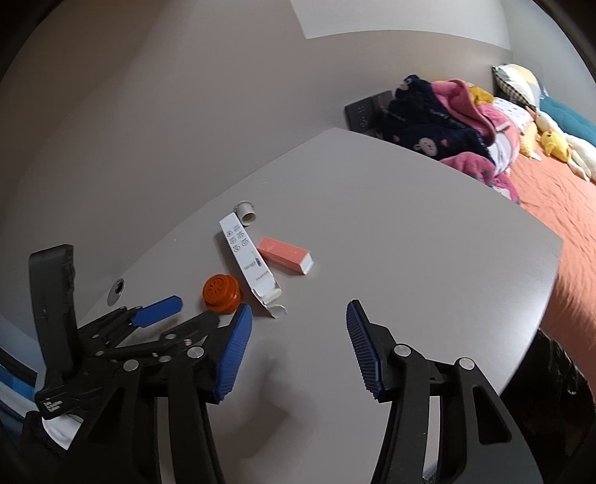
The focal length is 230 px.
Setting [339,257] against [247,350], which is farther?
[339,257]

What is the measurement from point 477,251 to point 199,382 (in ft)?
0.852

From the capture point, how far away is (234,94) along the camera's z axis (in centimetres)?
31.6

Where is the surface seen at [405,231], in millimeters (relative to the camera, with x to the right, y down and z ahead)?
(120, -21, 235)

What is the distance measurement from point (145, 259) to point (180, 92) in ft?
1.025

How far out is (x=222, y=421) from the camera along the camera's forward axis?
0.541 ft

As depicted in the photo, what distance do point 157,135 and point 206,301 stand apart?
0.285 meters

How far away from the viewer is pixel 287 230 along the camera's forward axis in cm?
29.3

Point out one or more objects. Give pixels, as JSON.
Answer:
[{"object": "orange cover", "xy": [559, 194]}, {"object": "black trash bag", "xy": [555, 376]}]

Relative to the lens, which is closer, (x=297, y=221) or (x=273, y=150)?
(x=297, y=221)

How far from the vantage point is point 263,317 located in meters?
0.226

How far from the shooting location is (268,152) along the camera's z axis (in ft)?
1.378

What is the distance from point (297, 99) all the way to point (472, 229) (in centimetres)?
38.1

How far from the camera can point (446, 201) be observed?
0.785 feet

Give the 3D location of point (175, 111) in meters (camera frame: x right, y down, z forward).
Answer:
(-0.200, -0.227, 0.281)

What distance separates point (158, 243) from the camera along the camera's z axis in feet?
1.279

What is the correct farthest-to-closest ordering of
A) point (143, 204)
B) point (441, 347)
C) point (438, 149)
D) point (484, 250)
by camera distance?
point (438, 149) → point (143, 204) → point (484, 250) → point (441, 347)

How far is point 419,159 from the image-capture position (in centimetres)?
30.4
